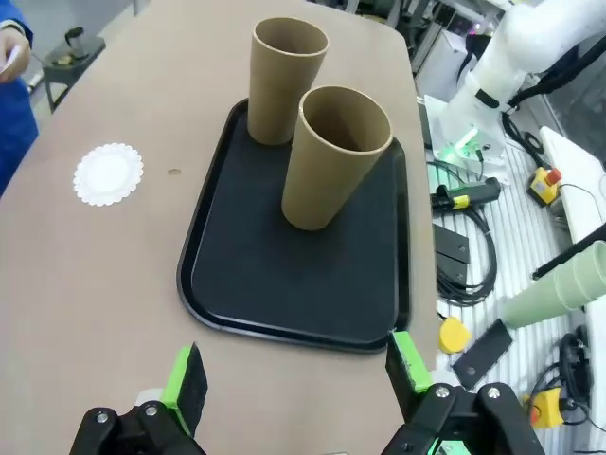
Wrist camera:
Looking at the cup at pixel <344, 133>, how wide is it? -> 7.4 centimeters
